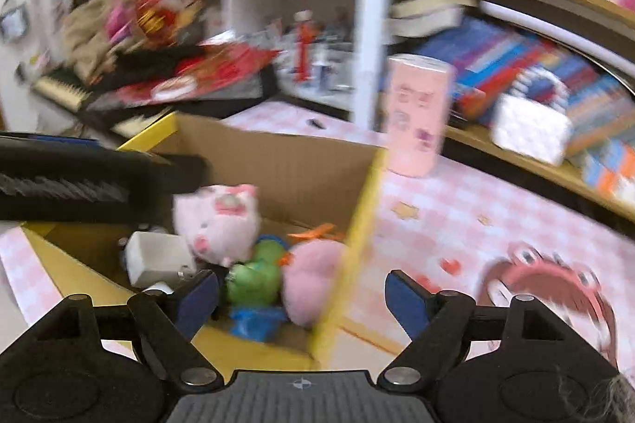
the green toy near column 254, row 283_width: 0.042 m
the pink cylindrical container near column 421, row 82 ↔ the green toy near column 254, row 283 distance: 0.315 m
